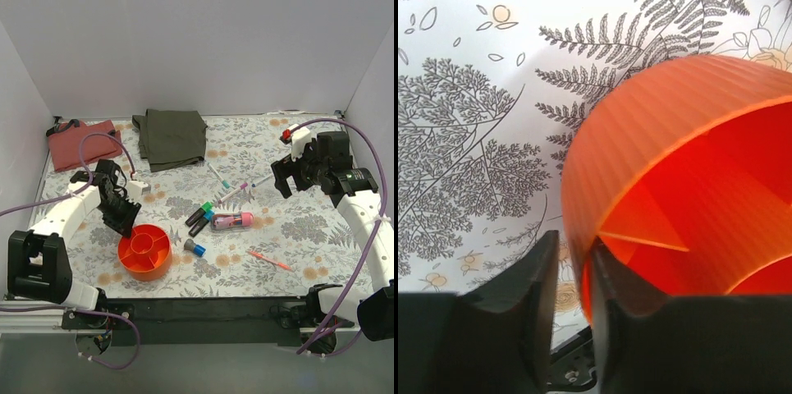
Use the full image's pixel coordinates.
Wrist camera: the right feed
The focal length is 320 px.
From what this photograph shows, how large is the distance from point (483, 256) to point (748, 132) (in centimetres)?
18.5

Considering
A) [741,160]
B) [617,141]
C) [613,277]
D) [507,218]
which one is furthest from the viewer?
[507,218]

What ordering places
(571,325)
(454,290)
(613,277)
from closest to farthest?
(613,277) < (454,290) < (571,325)

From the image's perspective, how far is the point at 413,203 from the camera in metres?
0.187

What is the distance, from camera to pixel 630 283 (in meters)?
0.087

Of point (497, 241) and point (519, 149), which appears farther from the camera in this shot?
point (497, 241)

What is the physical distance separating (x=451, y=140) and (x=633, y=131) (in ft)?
0.342

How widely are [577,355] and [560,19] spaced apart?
0.310 m

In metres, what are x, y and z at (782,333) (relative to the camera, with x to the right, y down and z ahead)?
(0.018, 0.013, 0.032)

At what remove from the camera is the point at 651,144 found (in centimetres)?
11.6

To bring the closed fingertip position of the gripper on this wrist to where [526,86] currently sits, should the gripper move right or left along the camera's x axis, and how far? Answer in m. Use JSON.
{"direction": "left", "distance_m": 0.025}

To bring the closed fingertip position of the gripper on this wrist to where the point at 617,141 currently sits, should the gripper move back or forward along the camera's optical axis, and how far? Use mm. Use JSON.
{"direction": "back", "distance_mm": 18}

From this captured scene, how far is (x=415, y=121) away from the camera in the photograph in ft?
0.528

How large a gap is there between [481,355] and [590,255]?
7.9 cm

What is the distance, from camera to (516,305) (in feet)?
0.212

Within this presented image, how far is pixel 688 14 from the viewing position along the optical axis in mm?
172

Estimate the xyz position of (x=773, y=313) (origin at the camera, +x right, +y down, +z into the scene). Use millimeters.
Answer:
(18, 12, 34)

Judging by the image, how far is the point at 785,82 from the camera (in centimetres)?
12.0

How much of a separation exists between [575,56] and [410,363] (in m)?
0.164

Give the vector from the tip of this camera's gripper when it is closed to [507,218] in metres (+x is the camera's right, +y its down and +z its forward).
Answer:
(-0.048, -0.005, 0.064)

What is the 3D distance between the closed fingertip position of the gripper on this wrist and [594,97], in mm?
83

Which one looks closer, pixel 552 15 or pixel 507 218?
pixel 552 15

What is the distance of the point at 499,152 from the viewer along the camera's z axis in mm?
185

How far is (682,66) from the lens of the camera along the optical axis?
6.27 inches

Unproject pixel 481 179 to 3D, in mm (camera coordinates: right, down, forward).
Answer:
(-69, -11, 191)

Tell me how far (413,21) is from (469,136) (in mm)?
59
